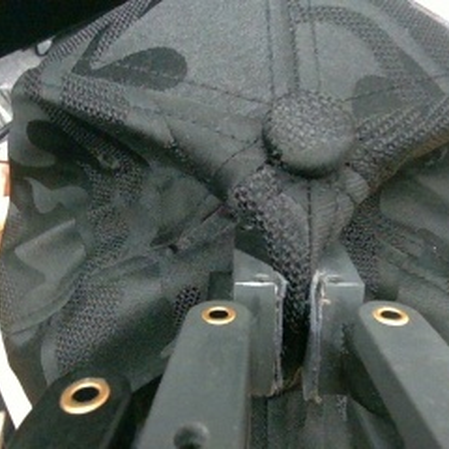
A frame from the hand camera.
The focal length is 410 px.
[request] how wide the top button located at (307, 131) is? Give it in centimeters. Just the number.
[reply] 1.7
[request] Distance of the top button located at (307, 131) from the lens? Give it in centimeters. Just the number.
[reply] 8.2
